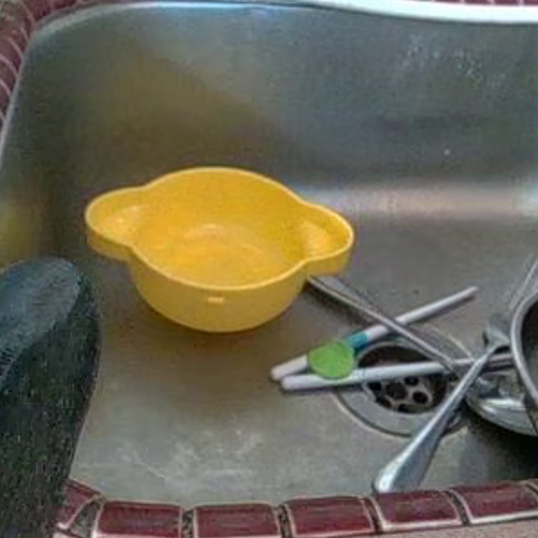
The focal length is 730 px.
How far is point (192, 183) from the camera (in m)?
0.42
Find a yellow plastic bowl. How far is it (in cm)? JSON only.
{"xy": [219, 246], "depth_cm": 40.7}
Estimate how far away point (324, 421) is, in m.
0.37
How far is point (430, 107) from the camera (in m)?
0.46
